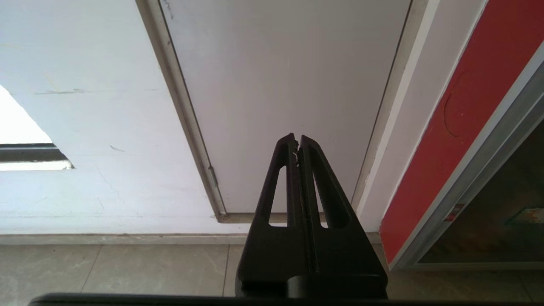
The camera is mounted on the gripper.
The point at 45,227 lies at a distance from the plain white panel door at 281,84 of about 49.2 inches.
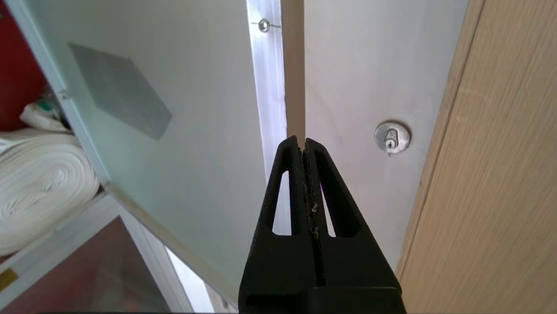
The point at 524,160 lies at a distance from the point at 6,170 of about 31.3 inches.
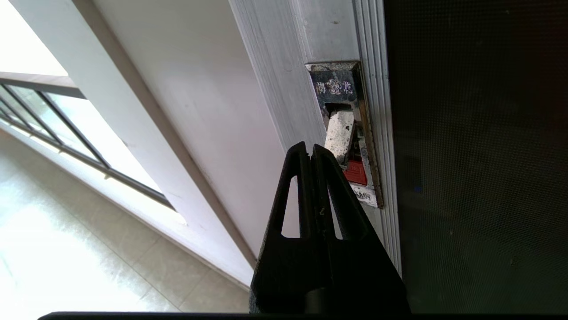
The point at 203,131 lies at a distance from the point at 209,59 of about 9.6 inches.
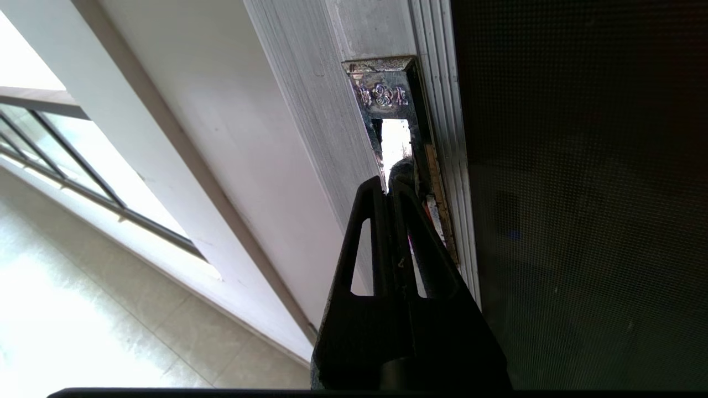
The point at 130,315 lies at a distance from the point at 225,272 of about 53.3 inches.
